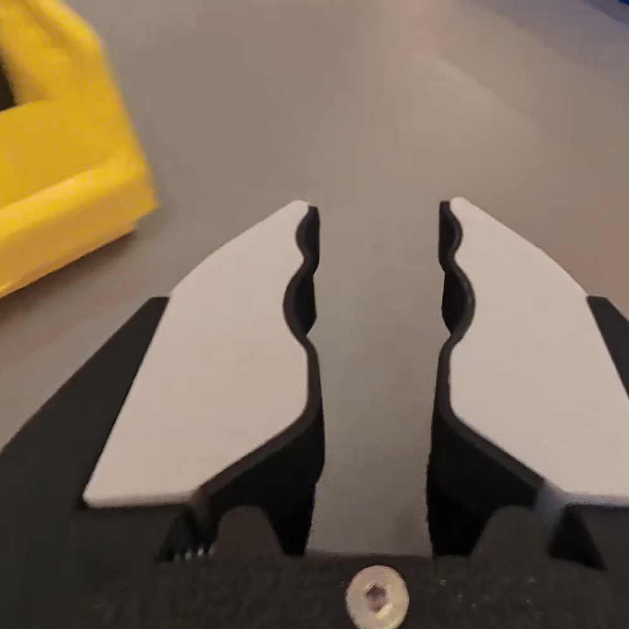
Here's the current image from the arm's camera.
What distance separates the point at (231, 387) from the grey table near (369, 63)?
34 centimetres.

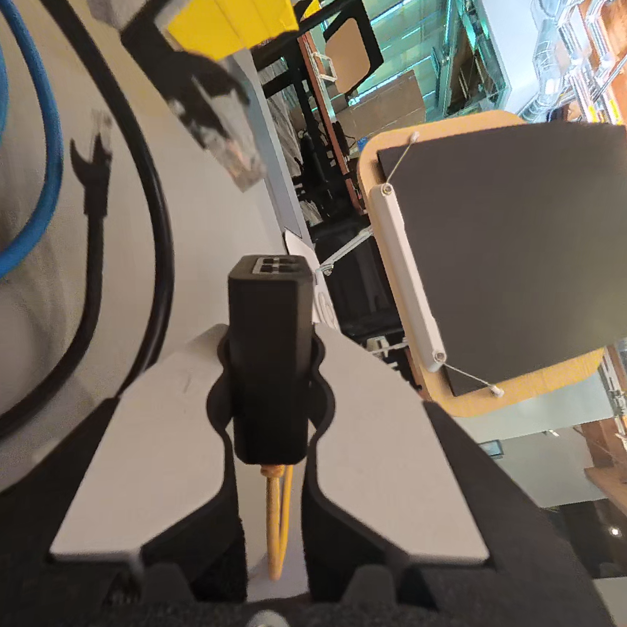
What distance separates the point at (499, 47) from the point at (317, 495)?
609 centimetres.

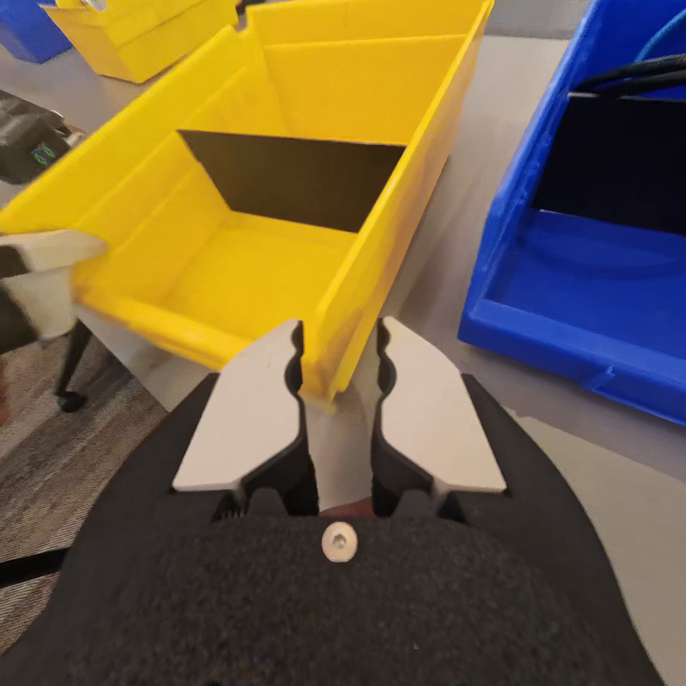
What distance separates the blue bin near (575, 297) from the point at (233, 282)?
26 centimetres.

